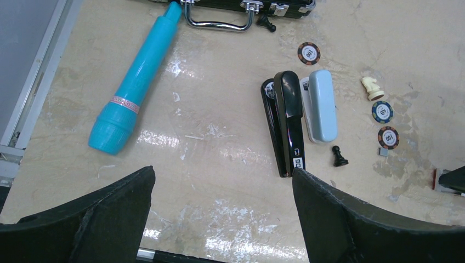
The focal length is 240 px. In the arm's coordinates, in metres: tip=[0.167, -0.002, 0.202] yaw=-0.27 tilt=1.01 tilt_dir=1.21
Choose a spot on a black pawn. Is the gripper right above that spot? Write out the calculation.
Black pawn: at (340, 158)
Where the gripper would land: (207, 171)
Gap right in the image ≈ 0.203 m
Gap up in the image ≈ 0.023 m
Image right, in the arm's axes = (cos(yaw), sin(yaw)) = (cos(-0.27), sin(-0.27)) = (0.964, -0.267)
Image up, in the arm's axes = (-sin(yaw), cos(yaw)) = (0.267, 0.964)
Move = gap right × image right + gap up × image up = 0.203 × (0.964, -0.267) + 0.023 × (0.267, 0.964) = (0.202, -0.032) m
Goal = tip + move = (0.167, -0.002) + (0.202, -0.032) = (0.369, -0.034) m
Distance to move = √(0.202² + (-0.032)²) = 0.205 m
Lined up (within 0.02 m)? 0.205 ≥ 0.02, so no
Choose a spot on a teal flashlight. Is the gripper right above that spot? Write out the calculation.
Teal flashlight: at (136, 83)
Where the gripper would land: (207, 171)
Gap right in the image ≈ -0.097 m
Gap up in the image ≈ 0.113 m
Image right, in the arm's axes = (cos(yaw), sin(yaw)) = (cos(-0.27), sin(-0.27)) = (0.964, -0.267)
Image up, in the arm's axes = (-sin(yaw), cos(yaw)) = (0.267, 0.964)
Move = gap right × image right + gap up × image up = -0.097 × (0.964, -0.267) + 0.113 × (0.267, 0.964) = (-0.063, 0.135) m
Goal = tip + move = (0.167, -0.002) + (-0.063, 0.135) = (0.104, 0.133) m
Distance to move = √((-0.063)² + 0.135²) = 0.149 m
Lined up (within 0.02 m)? 0.149 ≥ 0.02, so no
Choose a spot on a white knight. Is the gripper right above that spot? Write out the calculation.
White knight: at (373, 88)
Where the gripper would land: (207, 171)
Gap right in the image ≈ 0.270 m
Gap up in the image ≈ 0.140 m
Image right, in the arm's axes = (cos(yaw), sin(yaw)) = (cos(-0.27), sin(-0.27)) = (0.964, -0.267)
Image up, in the arm's axes = (-sin(yaw), cos(yaw)) = (0.267, 0.964)
Move = gap right × image right + gap up × image up = 0.270 × (0.964, -0.267) + 0.140 × (0.267, 0.964) = (0.298, 0.063) m
Goal = tip + move = (0.167, -0.002) + (0.298, 0.063) = (0.465, 0.061) m
Distance to move = √(0.298² + 0.063²) = 0.305 m
Lined up (within 0.02 m)? 0.305 ≥ 0.02, so no
